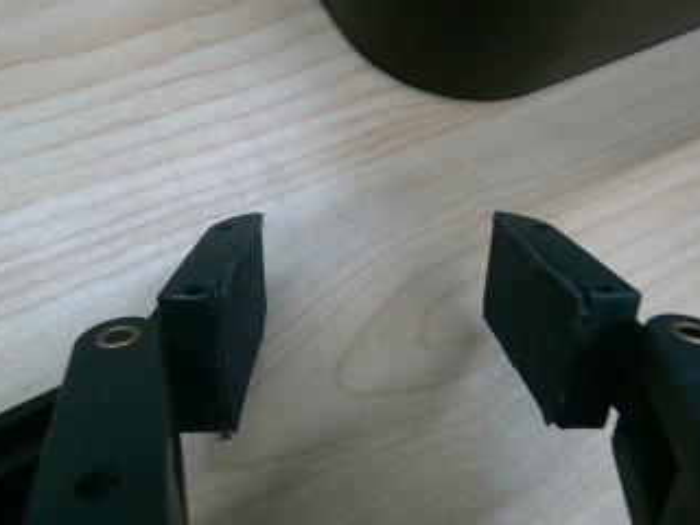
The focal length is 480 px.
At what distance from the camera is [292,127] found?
0.415 ft

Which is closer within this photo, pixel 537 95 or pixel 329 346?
pixel 329 346

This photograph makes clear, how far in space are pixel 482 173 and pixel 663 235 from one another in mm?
52

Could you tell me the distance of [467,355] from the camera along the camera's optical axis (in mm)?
109

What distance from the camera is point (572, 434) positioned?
0.105 m

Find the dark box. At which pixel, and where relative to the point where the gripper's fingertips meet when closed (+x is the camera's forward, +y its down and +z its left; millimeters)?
[493,51], offset (11, -48, -32)

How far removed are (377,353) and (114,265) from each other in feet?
0.206

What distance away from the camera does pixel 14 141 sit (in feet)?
0.381

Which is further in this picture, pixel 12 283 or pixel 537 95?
pixel 537 95

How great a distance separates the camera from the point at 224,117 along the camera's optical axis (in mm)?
125

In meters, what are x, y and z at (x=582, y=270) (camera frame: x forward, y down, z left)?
(0.075, 0.001, -0.037)

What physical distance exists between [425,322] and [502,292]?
2.2 centimetres

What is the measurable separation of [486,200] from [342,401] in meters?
0.064

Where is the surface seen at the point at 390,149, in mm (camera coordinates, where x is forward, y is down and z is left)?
(127, -30, -11)

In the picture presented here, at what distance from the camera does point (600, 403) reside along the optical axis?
0.075 metres

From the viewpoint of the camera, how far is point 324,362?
0.105 meters

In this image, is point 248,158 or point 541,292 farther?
point 248,158

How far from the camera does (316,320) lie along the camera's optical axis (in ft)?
0.354
